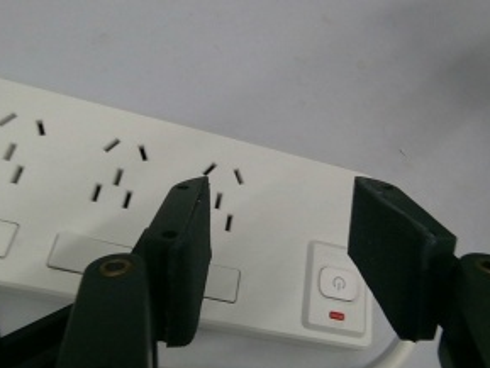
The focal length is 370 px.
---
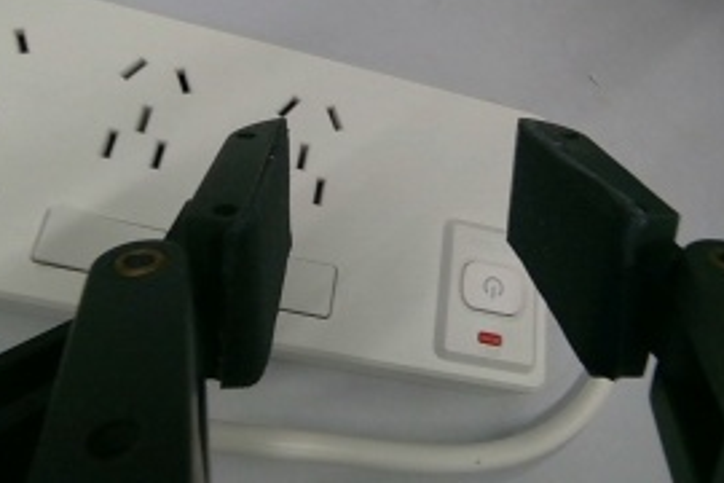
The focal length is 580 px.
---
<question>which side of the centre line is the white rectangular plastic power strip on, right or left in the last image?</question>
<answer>Left</answer>
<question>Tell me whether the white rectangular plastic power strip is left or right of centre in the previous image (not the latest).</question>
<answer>Left</answer>
